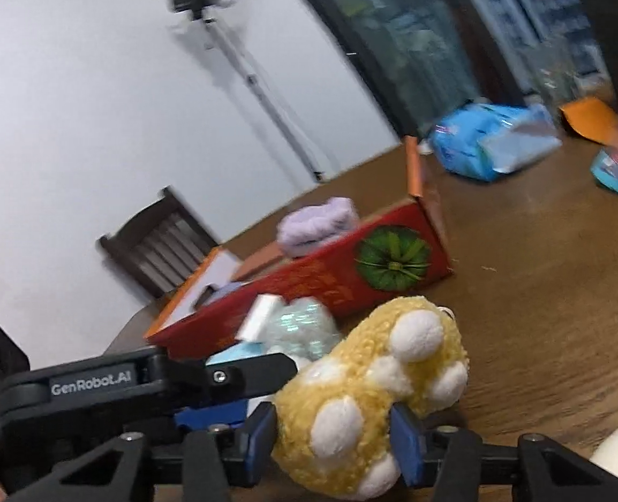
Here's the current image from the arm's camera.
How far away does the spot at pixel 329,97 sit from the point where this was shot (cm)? 186 cm
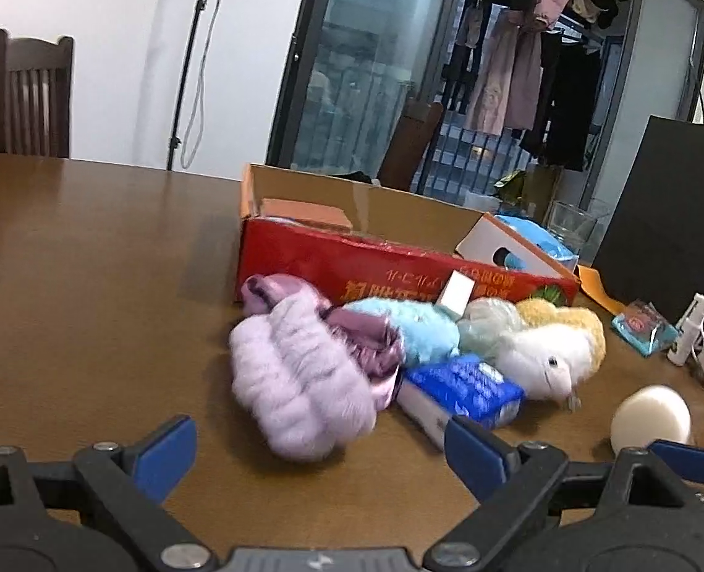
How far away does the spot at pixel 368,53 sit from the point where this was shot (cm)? 197 cm
